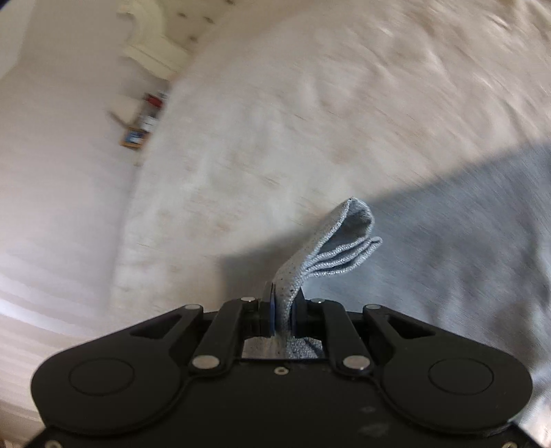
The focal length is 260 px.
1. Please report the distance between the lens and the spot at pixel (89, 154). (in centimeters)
132 cm
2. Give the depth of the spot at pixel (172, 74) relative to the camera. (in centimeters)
131 cm
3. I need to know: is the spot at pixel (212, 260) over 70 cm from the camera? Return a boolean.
false
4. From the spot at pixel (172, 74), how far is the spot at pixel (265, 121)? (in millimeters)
1374 mm
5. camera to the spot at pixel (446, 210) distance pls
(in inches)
8 in
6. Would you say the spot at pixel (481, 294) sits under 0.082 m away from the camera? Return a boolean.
false
